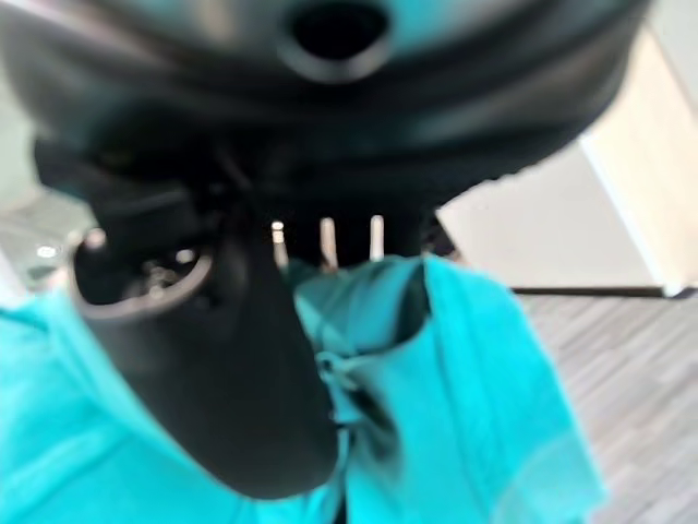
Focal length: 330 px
Prompt: Which is the more distant of point (372, 238) and point (531, 61)?
Response: point (372, 238)

Prompt: I'd like the distance from the camera to point (257, 428). Report lengths in cm.
Response: 7

Prompt: What's farther from the viewpoint: point (374, 210) or point (16, 380)?
Response: point (16, 380)

Prompt: Compute the depth of point (145, 465) in camera coordinates. Report lengths in cm.
Response: 9

Prompt: What's the distance to point (4, 444) from the camera position, in cm?
Response: 9

Prompt: what's the real distance point (374, 210) to point (372, 238)
Report lengths in cm.
Response: 4

Prompt: How far would I have to move to get from point (257, 428) to point (531, 61) in a straight line, in cm?
Response: 8

